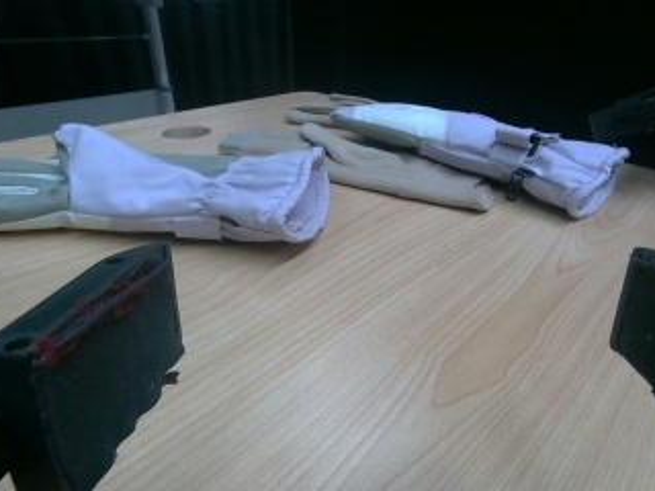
The tan glove at pixel 381,162 has a depth from the camera of 14.3 in.
From where the picture was taken, the point at 629,205 is about 12.7 in away.
The distance between the lens and the point at 336,442 is 6.0 in.
